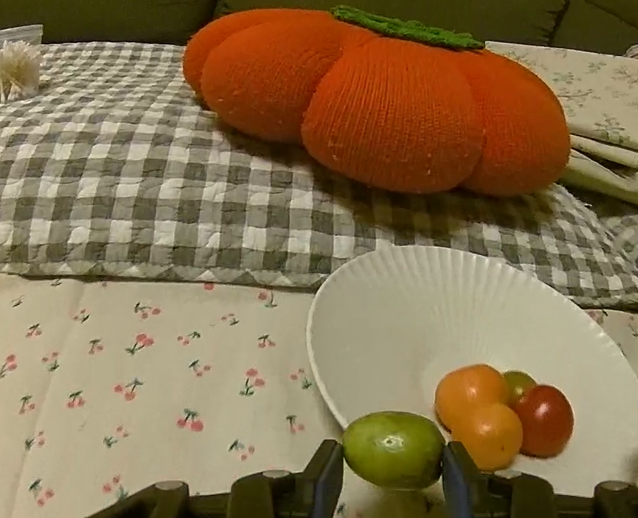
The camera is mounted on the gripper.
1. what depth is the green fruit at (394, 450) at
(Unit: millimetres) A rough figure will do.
136
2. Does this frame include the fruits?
Yep
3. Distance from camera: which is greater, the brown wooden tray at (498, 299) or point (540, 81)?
Not visible
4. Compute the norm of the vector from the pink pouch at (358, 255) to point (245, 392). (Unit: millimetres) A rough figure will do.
Not found
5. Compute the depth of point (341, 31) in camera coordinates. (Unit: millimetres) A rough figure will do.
368
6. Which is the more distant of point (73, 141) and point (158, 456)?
point (73, 141)
